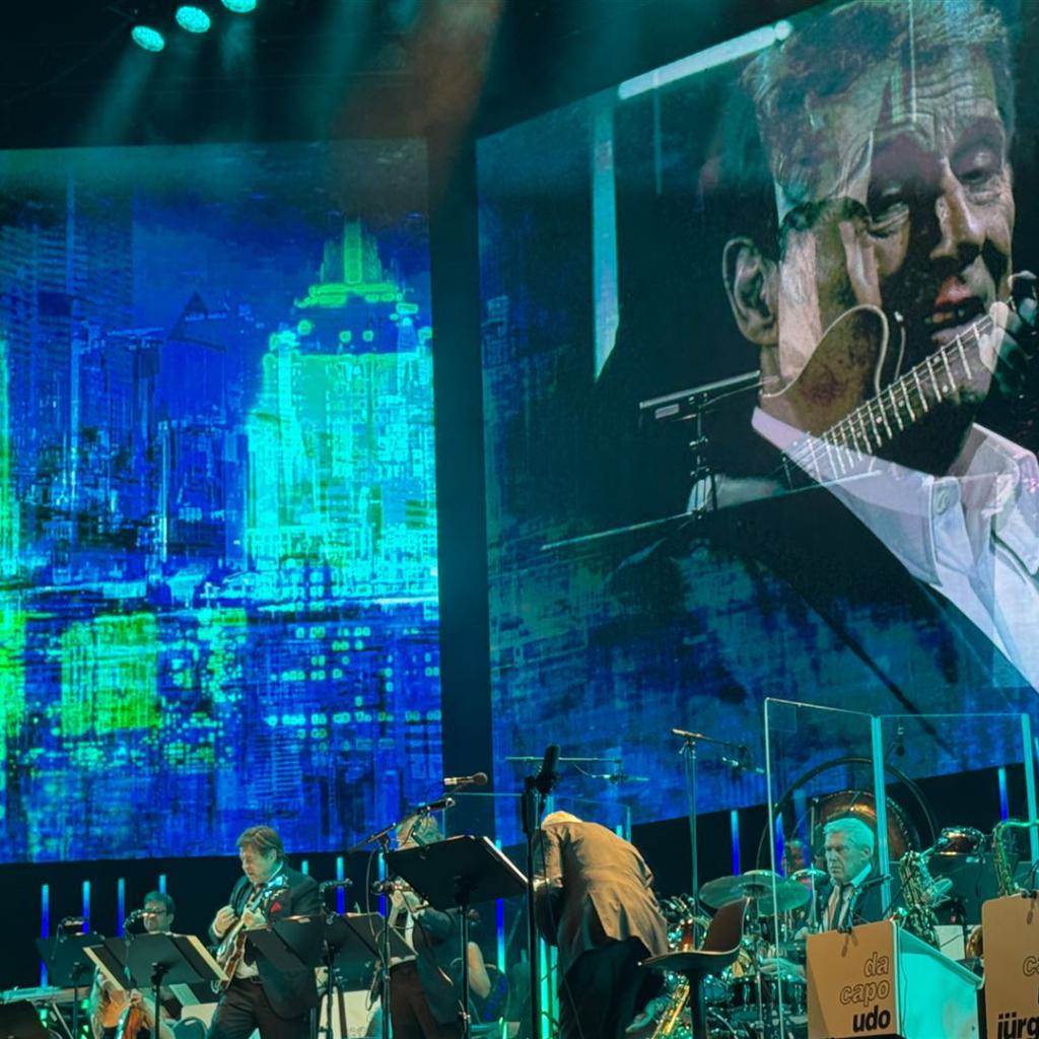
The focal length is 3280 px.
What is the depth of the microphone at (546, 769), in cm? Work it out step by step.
Edge pixels: (559, 749), (537, 794)
Physical size across the line of sight: about 19.2 cm
Apparent size = sqrt((559 - 537)^2 + (794 - 749)^2) = 50 px
Distance from the camera = focal length * physical size / apparent size = 3280 * 19.2 / 50 = 1259.5 cm
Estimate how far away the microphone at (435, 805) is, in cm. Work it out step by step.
Edge pixels: (417, 813), (454, 799)
Physical size across the line of sight: about 17.1 cm
Apparent size = sqrt((454 - 417)^2 + (813 - 799)^2) = 40 px
Distance from the camera = focal length * physical size / apparent size = 3280 * 17.1 / 40 = 1402.2 cm
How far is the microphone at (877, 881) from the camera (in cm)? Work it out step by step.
Edge pixels: (860, 880), (895, 885)
Physical size across the line of sight: about 15.3 cm
Apparent size = sqrt((895 - 860)^2 + (885 - 880)^2) = 35 px
Distance from the camera = focal length * physical size / apparent size = 3280 * 15.3 / 35 = 1433.8 cm
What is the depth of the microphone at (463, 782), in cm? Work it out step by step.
Edge pixels: (443, 785), (488, 779)
Physical size across the line of sight: about 19.3 cm
Apparent size = sqrt((488 - 443)^2 + (785 - 779)^2) = 45 px
Distance from the camera = focal length * physical size / apparent size = 3280 * 19.3 / 45 = 1406.8 cm
